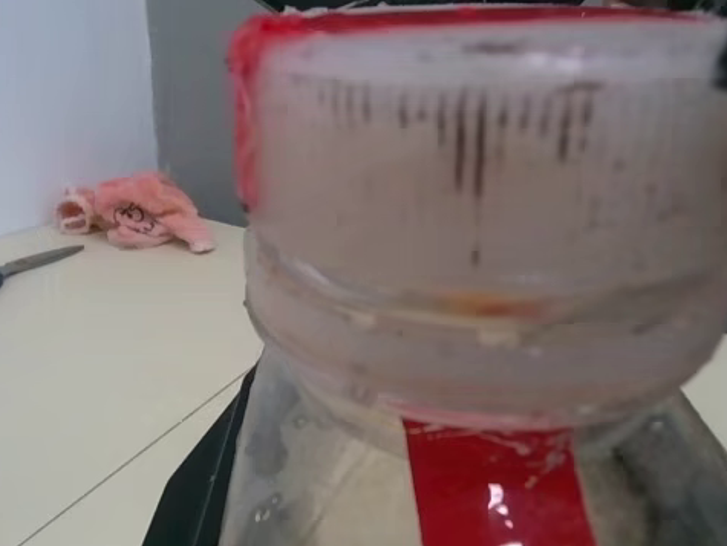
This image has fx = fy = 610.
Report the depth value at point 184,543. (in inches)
2.4 inches

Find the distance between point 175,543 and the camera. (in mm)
62 millimeters

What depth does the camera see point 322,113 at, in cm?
6.3 centimeters

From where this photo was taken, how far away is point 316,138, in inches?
2.5 inches

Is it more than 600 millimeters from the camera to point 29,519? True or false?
false

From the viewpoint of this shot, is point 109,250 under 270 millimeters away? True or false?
false

